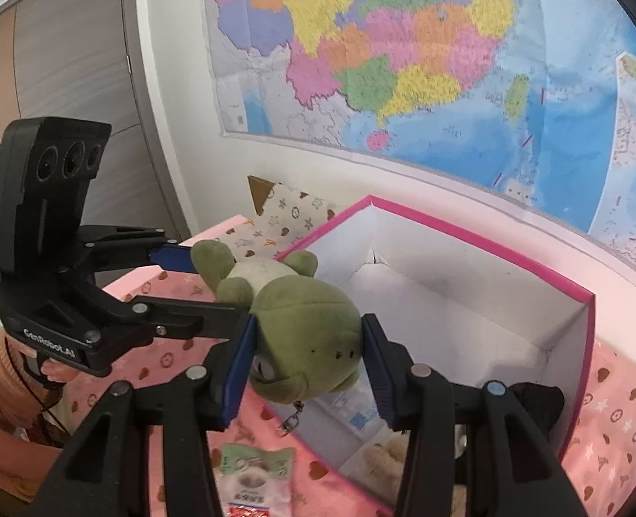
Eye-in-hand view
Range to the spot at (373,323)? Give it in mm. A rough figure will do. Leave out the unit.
108

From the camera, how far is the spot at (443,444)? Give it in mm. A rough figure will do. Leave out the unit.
48

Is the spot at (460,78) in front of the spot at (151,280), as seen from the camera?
Yes

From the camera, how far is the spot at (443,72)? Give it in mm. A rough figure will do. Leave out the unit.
199

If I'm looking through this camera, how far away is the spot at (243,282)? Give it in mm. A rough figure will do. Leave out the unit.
138

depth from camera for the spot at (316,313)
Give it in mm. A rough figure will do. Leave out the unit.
104

